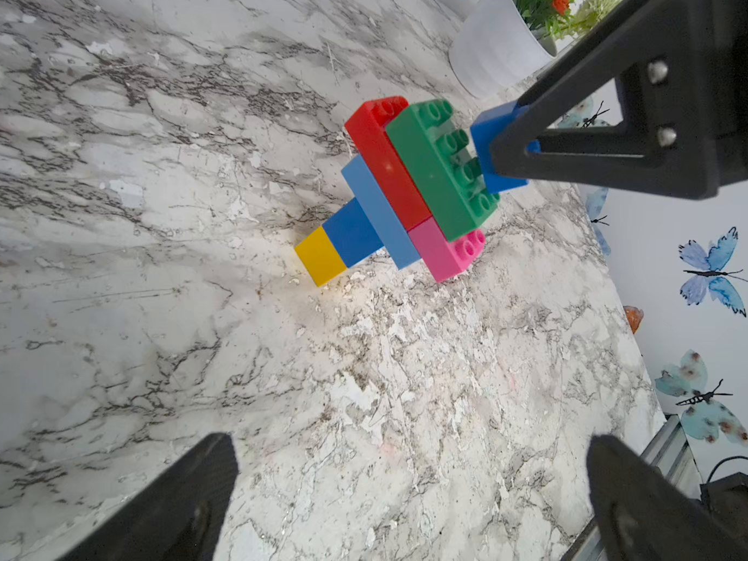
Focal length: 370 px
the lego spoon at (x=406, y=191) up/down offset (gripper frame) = up: 3 cm
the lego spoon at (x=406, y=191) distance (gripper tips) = 11 cm
